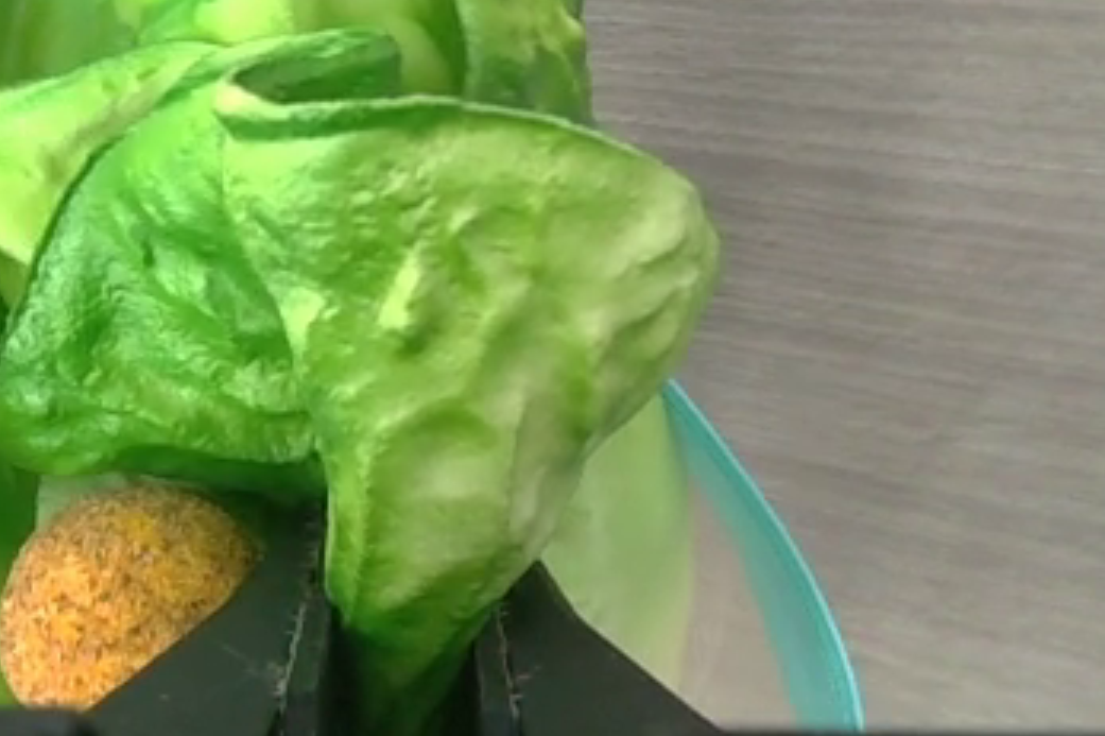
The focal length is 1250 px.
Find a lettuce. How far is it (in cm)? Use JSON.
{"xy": [339, 336], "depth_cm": 9.6}
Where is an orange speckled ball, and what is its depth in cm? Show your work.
Location: (122, 584)
Edges: (1, 669), (212, 500)
Size in the image = √((212 - 1)² + (669 - 500)²) = 270 px
Actual size ≈ 2.8 cm
Depth = focal length · actual size / size in the image = 1250 · 2.8 / 270 = 13.0 cm
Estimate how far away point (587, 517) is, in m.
0.135
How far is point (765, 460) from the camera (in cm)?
37.3
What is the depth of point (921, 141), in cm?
36.2
